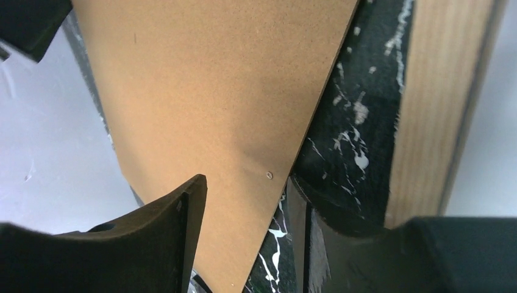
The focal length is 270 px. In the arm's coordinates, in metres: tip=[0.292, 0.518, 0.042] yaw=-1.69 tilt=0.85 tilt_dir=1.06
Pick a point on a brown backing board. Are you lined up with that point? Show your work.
Brown backing board: at (210, 69)
Where the gripper would land if it went straight down: (269, 165)
Error right in the picture ≈ -0.049 m
Error up in the picture ≈ 0.049 m
Picture right, in the arm's axes = (cos(yaw), sin(yaw)) = (cos(-1.69), sin(-1.69)) = (-0.119, -0.993)
Picture up, in the arm's axes = (-sin(yaw), cos(yaw)) = (0.993, -0.119)
Move = error right * picture right + error up * picture up = -0.049 * (-0.119, -0.993) + 0.049 * (0.993, -0.119) = (0.054, 0.043) m
New position = tip + move = (0.292, 0.518) + (0.054, 0.043) = (0.346, 0.561) m
Length of the move = sqrt(0.054^2 + 0.043^2) = 0.069 m
Lined up (within 0.02 m)? 0.069 >= 0.02, so no
